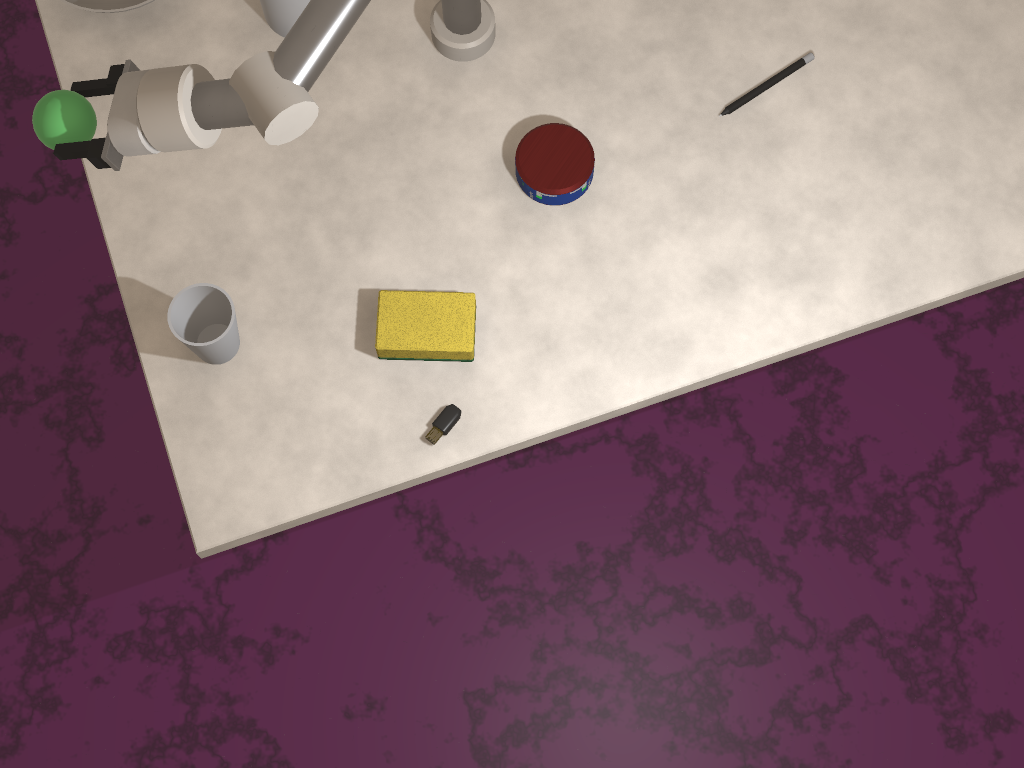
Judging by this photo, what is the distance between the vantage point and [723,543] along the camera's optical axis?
2.32 m

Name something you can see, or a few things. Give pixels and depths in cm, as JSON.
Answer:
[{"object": "pen", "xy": [768, 84], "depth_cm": 167.5}, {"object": "cup", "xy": [205, 322], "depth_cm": 158.7}]

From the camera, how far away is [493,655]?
2265 mm

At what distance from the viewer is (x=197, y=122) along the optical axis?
4.367ft

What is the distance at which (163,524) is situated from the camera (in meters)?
2.33

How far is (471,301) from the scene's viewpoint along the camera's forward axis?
1.57m

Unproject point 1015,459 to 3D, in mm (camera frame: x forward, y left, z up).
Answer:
(2354, -779, -117)

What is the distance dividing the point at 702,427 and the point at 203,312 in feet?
3.36

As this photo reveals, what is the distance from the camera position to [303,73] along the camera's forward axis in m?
1.30

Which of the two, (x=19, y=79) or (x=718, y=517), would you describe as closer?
(x=718, y=517)

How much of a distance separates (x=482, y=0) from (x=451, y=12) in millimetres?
66

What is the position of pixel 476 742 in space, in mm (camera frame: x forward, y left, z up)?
(2225, 52, -524)

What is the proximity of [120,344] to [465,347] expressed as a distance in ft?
3.43

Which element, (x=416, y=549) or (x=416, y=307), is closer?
(x=416, y=307)

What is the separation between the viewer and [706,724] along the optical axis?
2231mm

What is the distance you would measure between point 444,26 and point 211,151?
0.950 ft

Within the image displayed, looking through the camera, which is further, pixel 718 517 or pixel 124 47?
pixel 718 517

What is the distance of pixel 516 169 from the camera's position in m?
1.62
